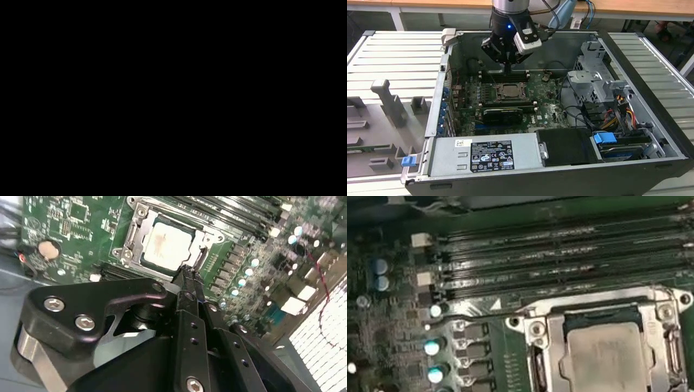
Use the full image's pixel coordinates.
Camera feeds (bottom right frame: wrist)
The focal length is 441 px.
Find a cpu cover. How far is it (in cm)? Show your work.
Pixel: (668, 354)
Opposite edges: (528, 374), (683, 353)
Size in pixels = sqrt((683 - 528)**2 + (374 - 353)**2) = 156 px
Real size ~ 8.3 cm
Depth = focal length * real size / size in pixels = 441 * 8.3 / 156 = 23.5 cm
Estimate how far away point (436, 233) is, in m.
0.239
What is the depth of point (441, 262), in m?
0.235
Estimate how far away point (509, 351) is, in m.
0.240
